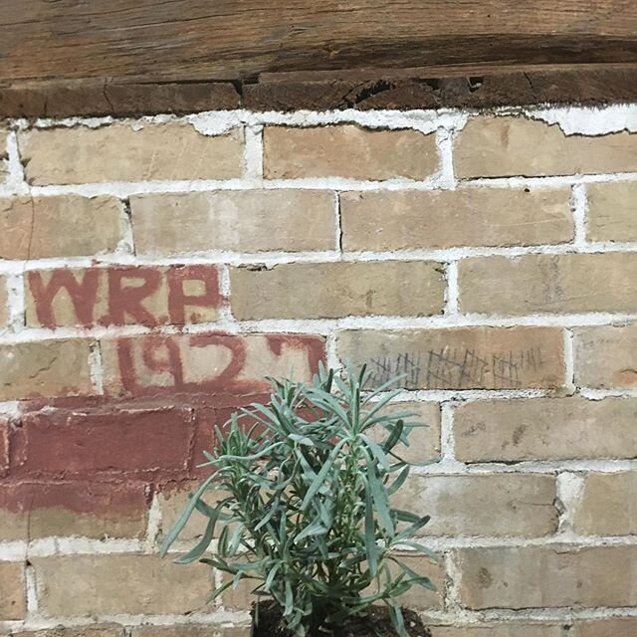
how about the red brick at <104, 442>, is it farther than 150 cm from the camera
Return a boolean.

false

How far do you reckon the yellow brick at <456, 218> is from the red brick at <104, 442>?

39.4 cm

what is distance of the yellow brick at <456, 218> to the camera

96.5 cm

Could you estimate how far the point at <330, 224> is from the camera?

96.5 cm

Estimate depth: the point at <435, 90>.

96.3 cm

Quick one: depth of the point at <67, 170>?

96.9 cm

